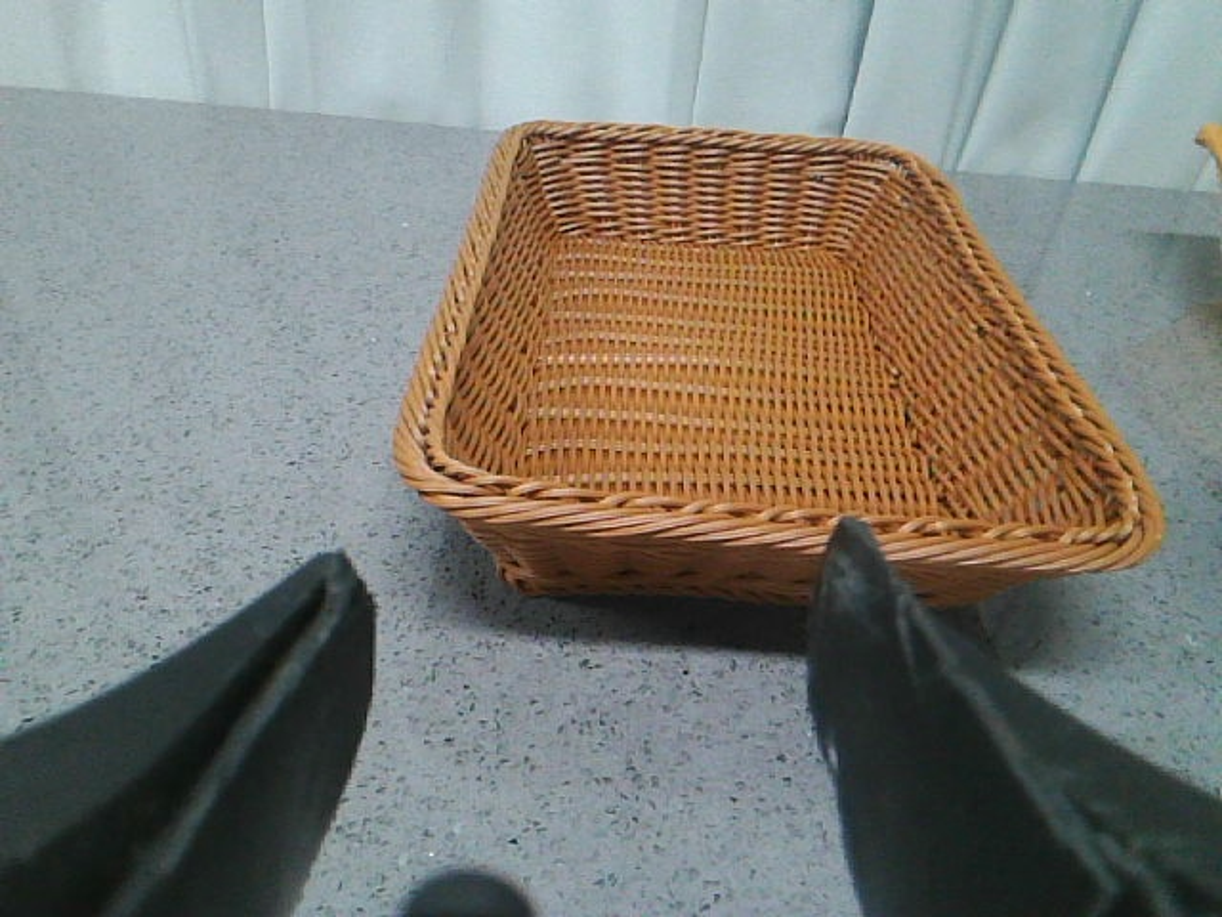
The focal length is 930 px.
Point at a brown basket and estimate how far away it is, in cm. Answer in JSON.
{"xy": [711, 342], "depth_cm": 45.9}
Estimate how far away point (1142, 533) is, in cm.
28.3
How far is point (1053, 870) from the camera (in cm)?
6.9
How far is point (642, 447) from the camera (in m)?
0.388
